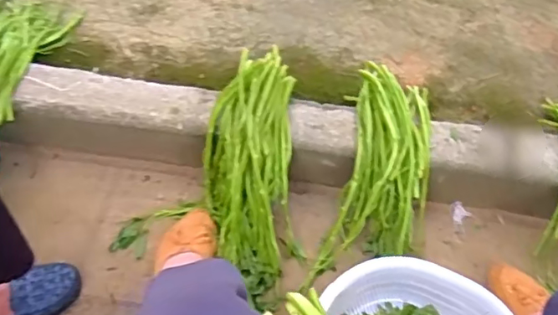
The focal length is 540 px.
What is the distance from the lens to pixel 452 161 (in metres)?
0.868

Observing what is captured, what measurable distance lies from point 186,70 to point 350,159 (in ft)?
1.238

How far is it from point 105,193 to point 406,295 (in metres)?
0.562

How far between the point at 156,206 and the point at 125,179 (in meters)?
0.085

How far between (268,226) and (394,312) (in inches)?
9.73

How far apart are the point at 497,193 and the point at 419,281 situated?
0.219 m

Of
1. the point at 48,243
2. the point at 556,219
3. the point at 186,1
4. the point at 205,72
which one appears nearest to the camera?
the point at 556,219

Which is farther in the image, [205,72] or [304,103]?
[205,72]

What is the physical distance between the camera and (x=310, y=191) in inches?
39.52

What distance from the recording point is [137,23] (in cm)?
114.0

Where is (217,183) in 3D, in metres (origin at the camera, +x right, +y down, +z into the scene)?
(-0.104, 0.044, 0.939)

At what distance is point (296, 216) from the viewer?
0.965m

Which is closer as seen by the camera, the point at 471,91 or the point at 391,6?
the point at 471,91

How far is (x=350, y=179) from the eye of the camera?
0.898 m

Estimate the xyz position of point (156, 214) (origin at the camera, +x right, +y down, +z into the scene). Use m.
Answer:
(-0.216, 0.101, 0.995)

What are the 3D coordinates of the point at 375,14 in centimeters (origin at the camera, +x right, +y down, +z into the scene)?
(21.0, -31.2, 114.4)

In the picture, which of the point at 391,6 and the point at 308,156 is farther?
the point at 391,6

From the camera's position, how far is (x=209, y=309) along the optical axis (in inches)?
18.93

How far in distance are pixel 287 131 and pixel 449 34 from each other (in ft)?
1.472

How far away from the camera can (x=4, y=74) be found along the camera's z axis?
0.964m

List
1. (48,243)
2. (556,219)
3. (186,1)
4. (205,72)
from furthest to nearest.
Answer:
(186,1) > (205,72) > (48,243) > (556,219)

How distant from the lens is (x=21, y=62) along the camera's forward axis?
0.996 metres

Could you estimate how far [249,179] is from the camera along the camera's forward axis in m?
0.881
